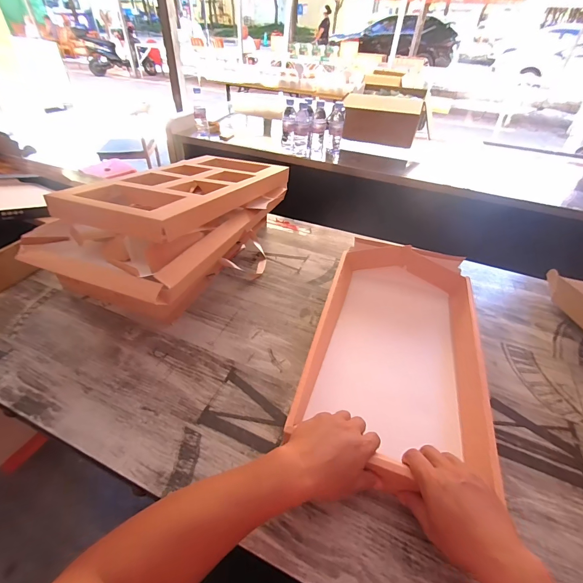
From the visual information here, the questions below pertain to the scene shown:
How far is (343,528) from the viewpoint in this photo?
404 mm

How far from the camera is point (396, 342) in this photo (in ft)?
2.186

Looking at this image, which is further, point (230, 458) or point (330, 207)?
point (330, 207)

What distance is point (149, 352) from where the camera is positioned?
585 millimetres

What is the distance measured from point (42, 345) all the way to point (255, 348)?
40.8cm

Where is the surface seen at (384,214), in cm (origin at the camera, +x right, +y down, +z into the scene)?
(37.8, -31.8, 125.7)

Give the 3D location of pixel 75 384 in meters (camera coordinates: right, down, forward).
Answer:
(-0.372, 0.159, 0.531)

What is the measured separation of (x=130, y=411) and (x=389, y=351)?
1.623ft

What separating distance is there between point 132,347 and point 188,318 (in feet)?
0.390

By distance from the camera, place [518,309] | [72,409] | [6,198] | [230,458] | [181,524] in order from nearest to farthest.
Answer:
[181,524] → [230,458] → [72,409] → [518,309] → [6,198]

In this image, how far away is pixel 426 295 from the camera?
0.716 m

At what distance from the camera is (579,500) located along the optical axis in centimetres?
44.6

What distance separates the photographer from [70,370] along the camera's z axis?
54.8 cm

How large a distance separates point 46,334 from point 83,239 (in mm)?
228

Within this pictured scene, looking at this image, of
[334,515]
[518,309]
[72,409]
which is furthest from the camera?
[518,309]

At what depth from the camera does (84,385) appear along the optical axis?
529 millimetres

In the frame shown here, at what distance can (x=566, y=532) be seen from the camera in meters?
0.416

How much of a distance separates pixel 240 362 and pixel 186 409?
4.84 inches

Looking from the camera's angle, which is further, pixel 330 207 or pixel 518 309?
pixel 330 207

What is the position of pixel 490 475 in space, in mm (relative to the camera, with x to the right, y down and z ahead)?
(254, 234, 406)

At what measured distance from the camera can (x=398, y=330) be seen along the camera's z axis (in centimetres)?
68.8

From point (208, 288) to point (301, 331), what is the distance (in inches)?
9.89

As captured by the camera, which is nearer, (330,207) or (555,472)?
(555,472)
